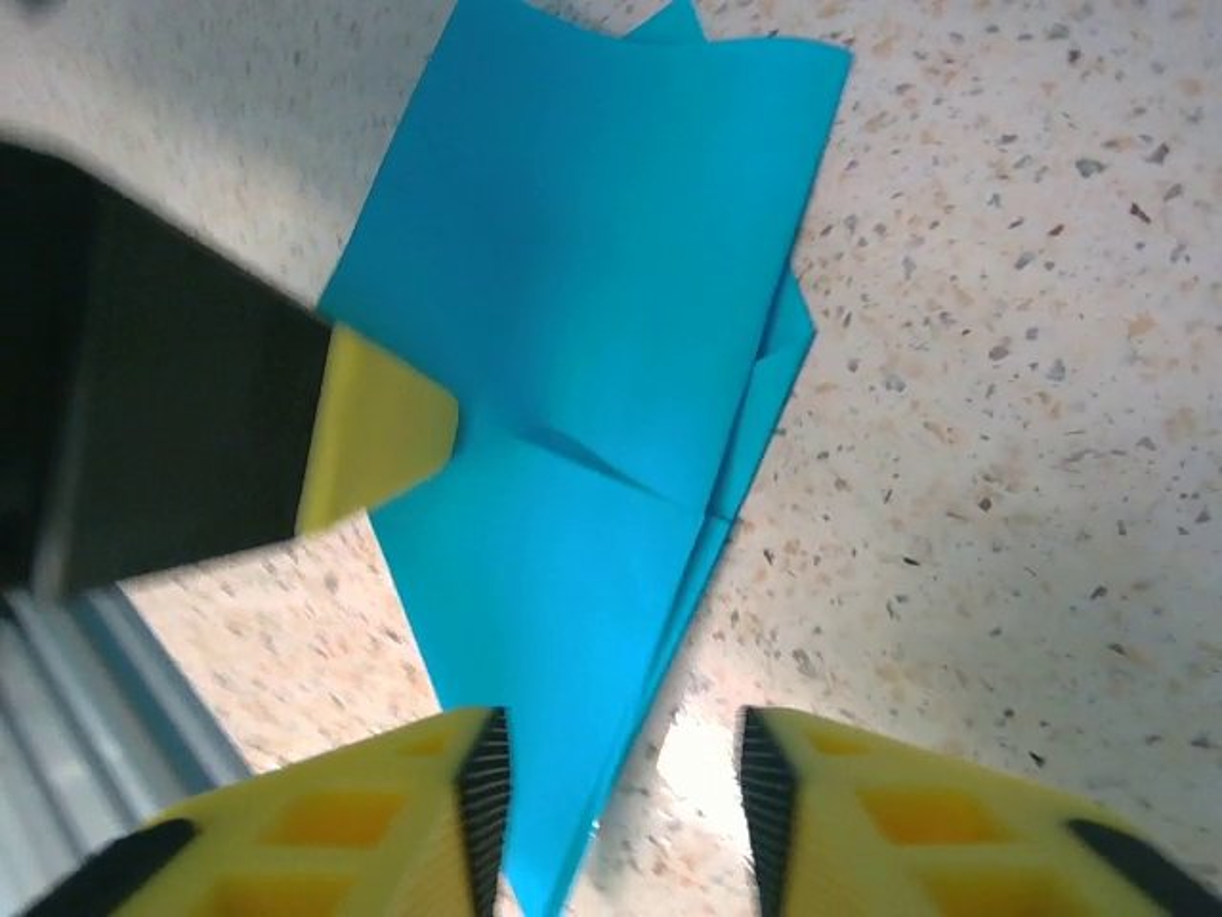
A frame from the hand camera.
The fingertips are 6 centimeters off the table.
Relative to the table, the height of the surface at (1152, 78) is 0 centimeters.
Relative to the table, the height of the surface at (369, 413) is 6 centimeters.
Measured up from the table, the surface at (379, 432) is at 6 centimeters.
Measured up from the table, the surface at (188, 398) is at 9 centimeters.
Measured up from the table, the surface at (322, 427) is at 7 centimeters.
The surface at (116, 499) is 9 centimeters above the table.
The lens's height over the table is 15 centimeters.
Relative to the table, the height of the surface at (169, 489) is 9 centimeters.
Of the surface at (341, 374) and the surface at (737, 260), the surface at (737, 260) is lower.
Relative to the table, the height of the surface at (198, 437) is 8 centimeters.
